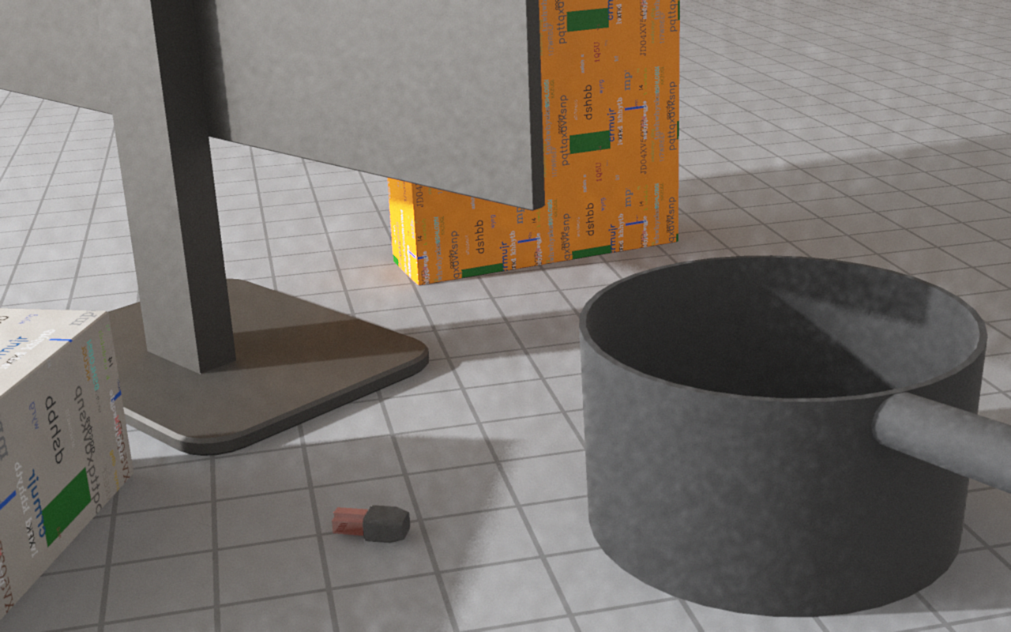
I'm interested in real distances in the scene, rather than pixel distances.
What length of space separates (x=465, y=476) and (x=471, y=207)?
0.982ft

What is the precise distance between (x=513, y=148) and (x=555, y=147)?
35.2cm

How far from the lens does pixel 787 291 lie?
644mm

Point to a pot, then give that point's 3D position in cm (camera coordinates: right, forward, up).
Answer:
(783, 464), at (10.5, 49.7, -5.6)

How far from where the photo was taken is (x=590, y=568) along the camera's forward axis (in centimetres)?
56.2

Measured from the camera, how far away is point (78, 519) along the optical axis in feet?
1.98

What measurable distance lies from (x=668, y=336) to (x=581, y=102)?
1.006 feet

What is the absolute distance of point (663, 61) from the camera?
920mm

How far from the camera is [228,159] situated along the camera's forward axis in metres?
1.26

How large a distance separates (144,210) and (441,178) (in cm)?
22.5

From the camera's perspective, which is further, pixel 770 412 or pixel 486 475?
pixel 486 475

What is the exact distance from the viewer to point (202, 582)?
22.19 inches

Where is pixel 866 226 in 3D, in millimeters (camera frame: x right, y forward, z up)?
(271, 990, 67)

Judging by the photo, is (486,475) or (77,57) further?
(77,57)

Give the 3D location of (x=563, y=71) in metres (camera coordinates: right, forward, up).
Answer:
(0.039, 0.894, 0.166)

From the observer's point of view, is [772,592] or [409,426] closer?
[772,592]

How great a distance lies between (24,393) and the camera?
555 millimetres

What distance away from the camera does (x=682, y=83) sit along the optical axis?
152.0cm
